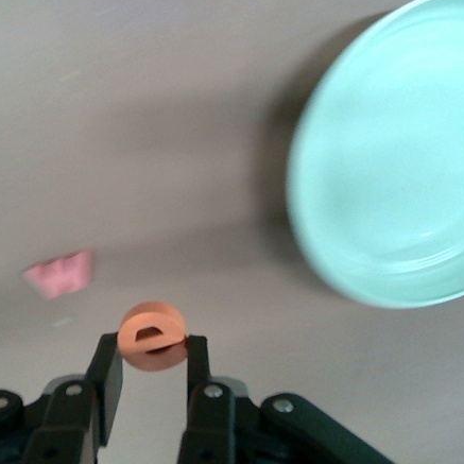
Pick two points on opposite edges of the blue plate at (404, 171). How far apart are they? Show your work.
Real span ≈ 18.9 cm
Opposite edges: (403, 6), (403, 306)
Span in the image = 306 - 6 = 300 px
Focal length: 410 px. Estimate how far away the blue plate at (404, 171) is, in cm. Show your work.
Distance from the camera = focal length · real span / span in the image = 410 · 18.9 / 300 = 25.8 cm
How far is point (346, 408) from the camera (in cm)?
34.0
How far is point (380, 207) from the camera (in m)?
0.276
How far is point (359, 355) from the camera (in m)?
0.323
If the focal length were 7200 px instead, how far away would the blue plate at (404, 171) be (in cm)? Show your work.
Distance from the camera = focal length · real span / span in the image = 7200 · 18.9 / 300 = 453.6 cm
